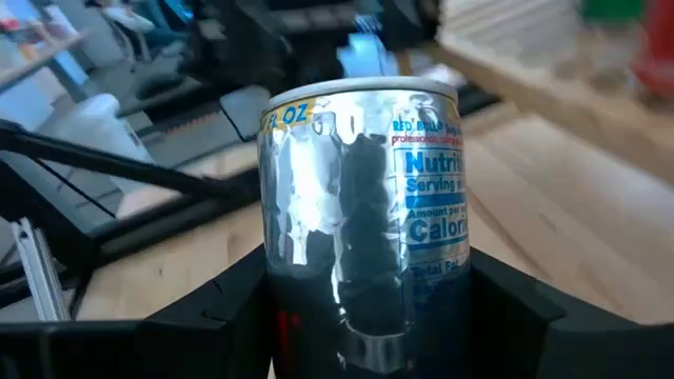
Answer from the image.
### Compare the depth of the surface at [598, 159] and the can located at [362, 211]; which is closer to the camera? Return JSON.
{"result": "can located at [362, 211]"}

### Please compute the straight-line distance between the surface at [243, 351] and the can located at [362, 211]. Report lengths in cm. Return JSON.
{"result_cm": 3.6}

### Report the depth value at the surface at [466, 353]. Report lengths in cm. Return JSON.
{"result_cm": 7.6}

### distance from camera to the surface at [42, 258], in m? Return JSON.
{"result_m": 0.397}

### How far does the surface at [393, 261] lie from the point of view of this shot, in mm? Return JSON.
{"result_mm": 69}

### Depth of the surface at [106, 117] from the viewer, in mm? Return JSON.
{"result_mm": 2134}

